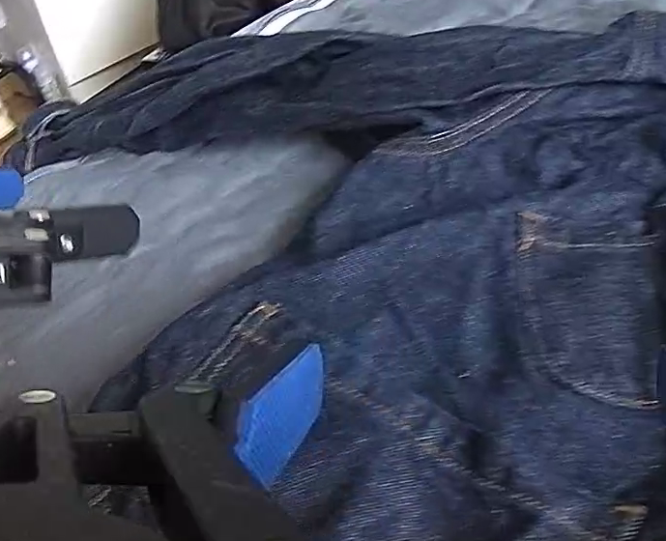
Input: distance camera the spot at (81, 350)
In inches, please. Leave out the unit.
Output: 13.8
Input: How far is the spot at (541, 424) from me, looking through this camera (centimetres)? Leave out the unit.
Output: 23.8
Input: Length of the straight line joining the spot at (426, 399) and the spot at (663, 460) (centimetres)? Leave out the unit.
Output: 8.5
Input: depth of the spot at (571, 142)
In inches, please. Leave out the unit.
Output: 13.3
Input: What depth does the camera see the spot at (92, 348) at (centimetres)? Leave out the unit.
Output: 34.9
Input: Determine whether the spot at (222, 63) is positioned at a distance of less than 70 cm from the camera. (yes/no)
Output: yes
